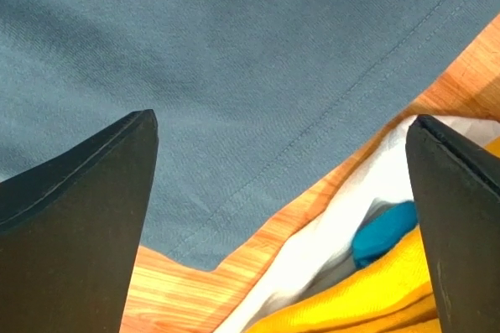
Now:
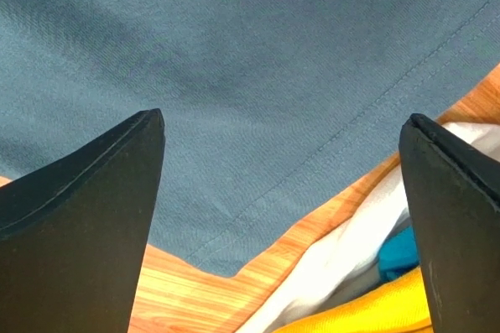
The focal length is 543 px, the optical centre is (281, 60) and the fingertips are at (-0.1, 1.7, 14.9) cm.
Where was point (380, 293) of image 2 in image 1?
[353, 280]
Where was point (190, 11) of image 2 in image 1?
[160, 15]
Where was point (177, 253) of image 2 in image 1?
[158, 249]
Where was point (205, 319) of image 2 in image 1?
[190, 314]
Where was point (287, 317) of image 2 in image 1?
[268, 309]
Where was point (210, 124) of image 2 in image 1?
[186, 123]
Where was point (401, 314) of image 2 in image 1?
[373, 300]
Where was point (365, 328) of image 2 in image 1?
[340, 314]
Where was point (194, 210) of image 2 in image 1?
[173, 206]
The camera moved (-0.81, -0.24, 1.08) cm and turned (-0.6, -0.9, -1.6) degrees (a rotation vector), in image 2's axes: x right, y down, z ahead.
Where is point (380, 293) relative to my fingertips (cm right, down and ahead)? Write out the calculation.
Match in image 1: (353, 280)
Lens distortion: small
Corrected for the turn = (353, 280) rotated by (0.6, 0.9, 1.6) degrees = (355, 276)
Shift in x = 355 − 380 = -25 px
Pixels from centre = 355 − 281 = 74 px
Depth = (focal length × move right − pixels from centre × move ahead) / shift = (543 × (-0.81) − 74 × 1.08) / (-25) = (-439.83 − 79.92) / (-25) = -519.75 / (-25) = 20.8 cm
Right of the camera = (x − centre x) × depth / focal length = (380 − 281) × 20.8 / 543 = 3.8 cm
Down from the camera = (y − centre y) × depth / focal length = (293 − 60) × 20.8 / 543 = 8.9 cm
Offset = (right, down, depth) − fingertips = (3.8, 8.9, 20.8) − (-0.1, 1.7, 14.9) = (3.9, 7.2, 5.9) cm
Is that point where the fingertips would close? no
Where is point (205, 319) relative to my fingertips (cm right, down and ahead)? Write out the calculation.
Match in image 1: (190, 314)
Lens distortion: small
Corrected for the turn = (190, 314) rotated by (0.6, 0.9, 1.6) degrees = (192, 304)
Shift in y = 304 − 319 = -15 px
Pixels from centre = 304 − 60 = 244 px
Depth = (focal length × move down − pixels from centre × move ahead) / shift = (543 × (-0.24) − 244 × 1.08) / (-15) = (-130.32 − 263.52) / (-15) = -393.84 / (-15) = 26.3 cm
Right of the camera ≈ -3.7 cm
Down from the camera ≈ 12.7 cm
Offset = (right, down, depth) − fingertips = (-3.7, 12.7, 26.3) − (-0.1, 1.7, 14.9) = (-3.6, 11.0, 11.4) cm
Is that point where the fingertips would close? no
